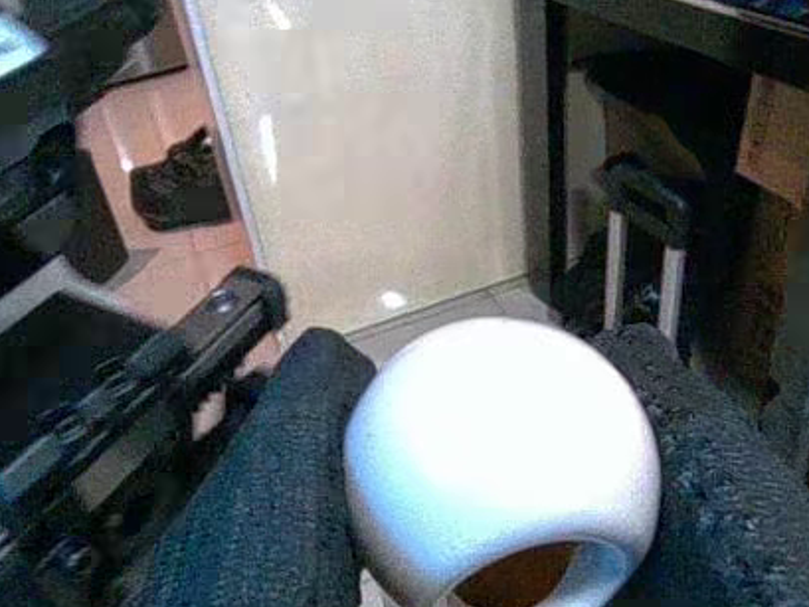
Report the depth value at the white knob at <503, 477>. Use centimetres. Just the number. 6.6
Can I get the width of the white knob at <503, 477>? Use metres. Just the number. 0.031
